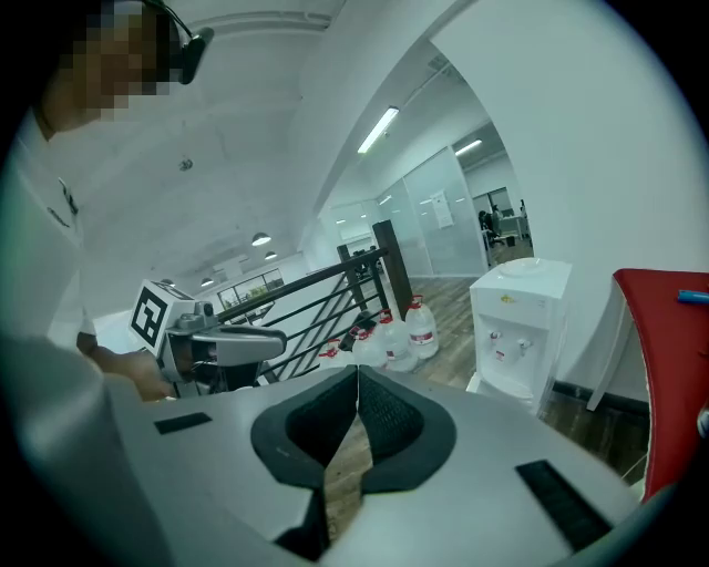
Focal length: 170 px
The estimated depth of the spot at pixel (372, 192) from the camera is 409 centimeters.
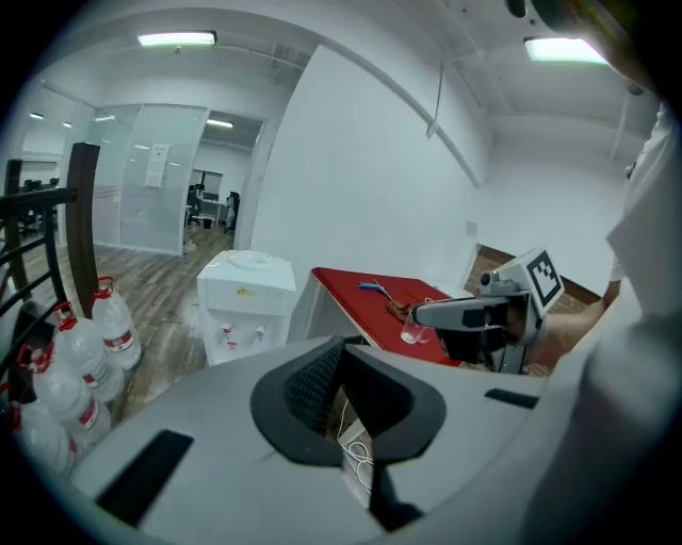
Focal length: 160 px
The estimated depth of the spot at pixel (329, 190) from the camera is 87 centimeters.
